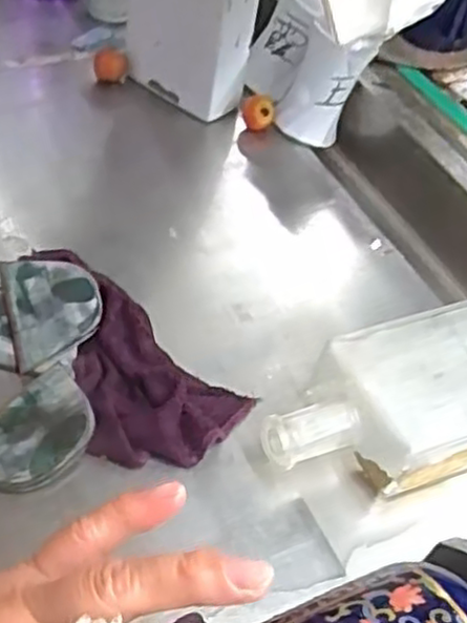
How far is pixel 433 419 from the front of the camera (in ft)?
1.370

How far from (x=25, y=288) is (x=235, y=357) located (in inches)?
5.63

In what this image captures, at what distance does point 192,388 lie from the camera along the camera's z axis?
44.9 cm

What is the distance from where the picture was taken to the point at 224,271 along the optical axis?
54.4 centimetres

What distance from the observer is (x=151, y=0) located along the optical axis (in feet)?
2.155

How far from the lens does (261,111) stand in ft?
2.215

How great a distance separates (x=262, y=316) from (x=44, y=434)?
18.5 cm

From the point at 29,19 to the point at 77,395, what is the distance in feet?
1.644

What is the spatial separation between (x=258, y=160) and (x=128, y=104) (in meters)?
0.131

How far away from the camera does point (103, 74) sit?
690 mm

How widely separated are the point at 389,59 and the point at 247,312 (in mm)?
345

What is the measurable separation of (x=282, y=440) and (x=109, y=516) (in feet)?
0.588

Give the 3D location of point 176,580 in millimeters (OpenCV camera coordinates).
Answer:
(-17, 80, 210)

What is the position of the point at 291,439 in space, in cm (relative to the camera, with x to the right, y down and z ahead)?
(3.2, 7.2, 40.7)

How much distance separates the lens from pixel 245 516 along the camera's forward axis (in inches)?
15.82

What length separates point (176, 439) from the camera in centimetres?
41.4

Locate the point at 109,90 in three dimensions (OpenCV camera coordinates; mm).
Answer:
(-114, -194, 695)

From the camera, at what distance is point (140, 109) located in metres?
0.692
